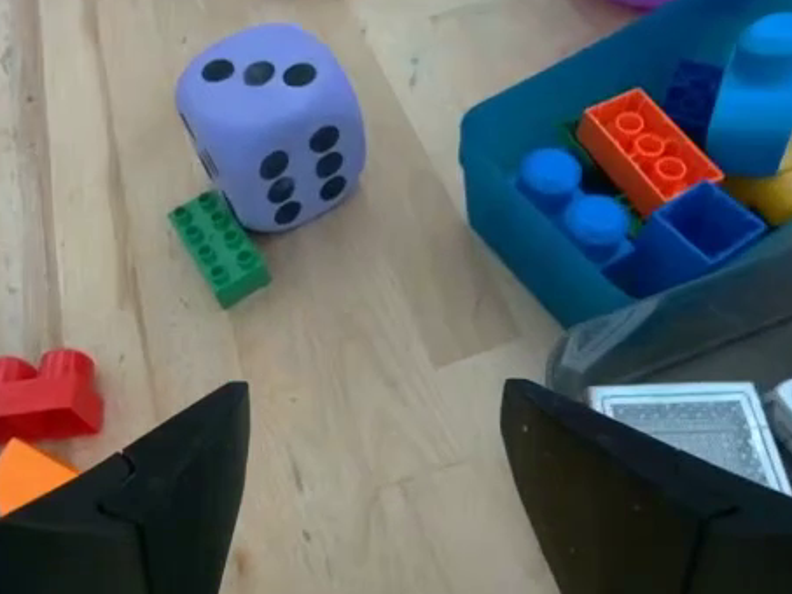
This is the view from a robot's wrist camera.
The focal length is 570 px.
> Would moving right or moving left take the gripper away from the teal bin at (x=691, y=30)?
left
> Based on this photo, does the small green plastic brick at (x=221, y=248) appear left of the end effector?
yep
> Gripper needs clearance from the die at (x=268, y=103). Right or left?
right
> Gripper should approach the teal bin at (x=691, y=30). Up or down in the image?
up
> If you start at the teal bin at (x=691, y=30) and move toward the small green plastic brick at (x=221, y=248) in the picture, do you go down or up?
down
